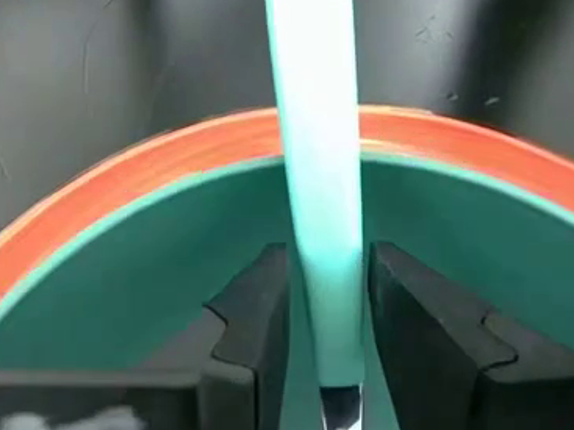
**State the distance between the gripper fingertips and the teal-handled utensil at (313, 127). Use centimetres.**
Roughly 3.2 cm.

